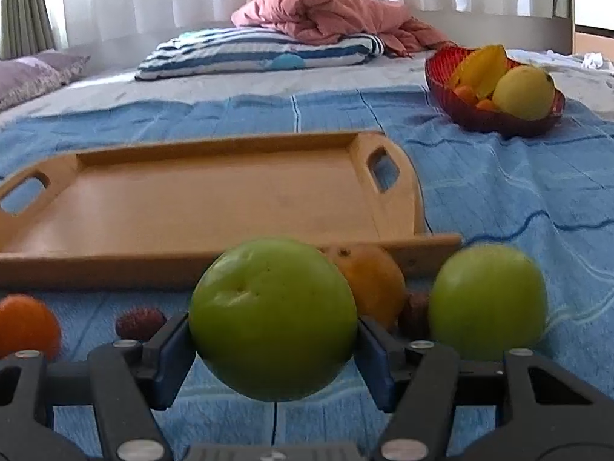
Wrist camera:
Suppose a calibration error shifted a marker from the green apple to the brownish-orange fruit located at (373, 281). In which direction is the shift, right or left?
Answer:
Right.
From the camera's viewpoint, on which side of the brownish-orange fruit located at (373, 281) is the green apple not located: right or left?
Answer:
Right.
